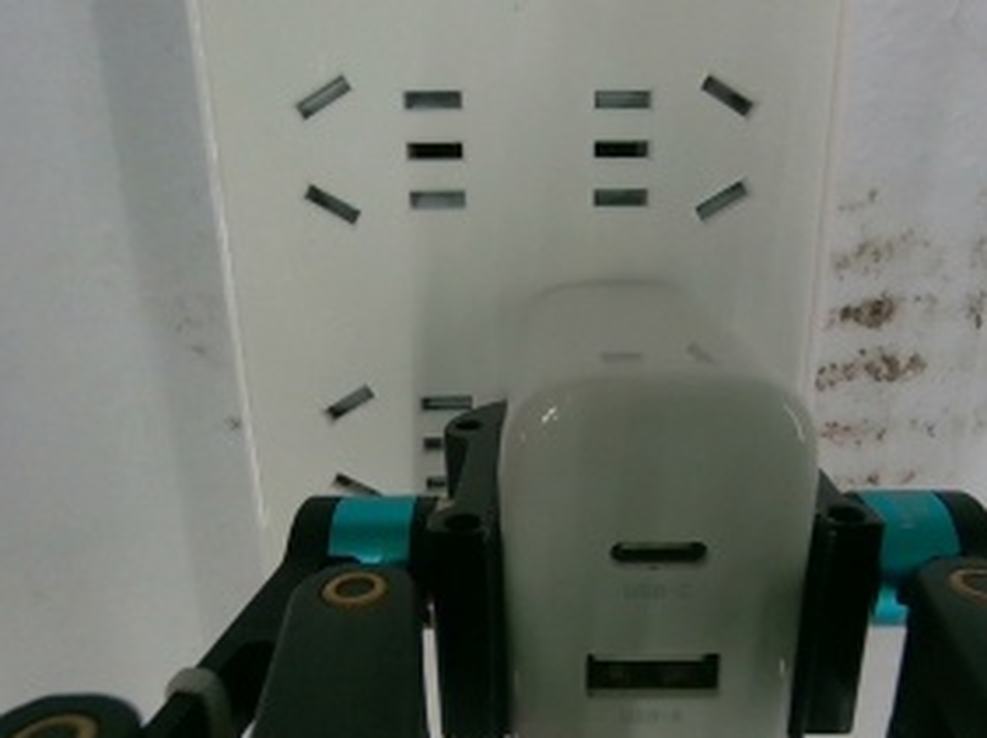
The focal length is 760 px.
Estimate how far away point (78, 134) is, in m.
0.12
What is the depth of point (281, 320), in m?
0.11
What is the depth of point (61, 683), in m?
0.16
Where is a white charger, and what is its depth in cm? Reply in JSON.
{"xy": [659, 438], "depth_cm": 7.1}
